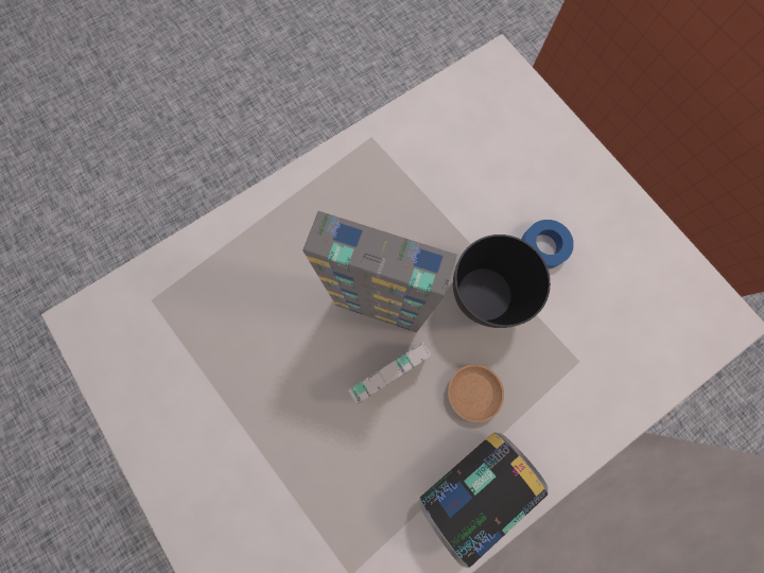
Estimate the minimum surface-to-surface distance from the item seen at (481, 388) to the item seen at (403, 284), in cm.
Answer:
6cm
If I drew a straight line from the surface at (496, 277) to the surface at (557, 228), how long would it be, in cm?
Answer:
9cm
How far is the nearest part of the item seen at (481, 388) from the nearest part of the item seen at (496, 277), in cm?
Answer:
5cm
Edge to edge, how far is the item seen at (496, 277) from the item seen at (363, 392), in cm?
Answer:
5cm
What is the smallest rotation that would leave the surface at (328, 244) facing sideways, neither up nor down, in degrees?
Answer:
90°
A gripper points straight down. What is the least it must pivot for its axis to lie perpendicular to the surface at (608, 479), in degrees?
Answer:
90°
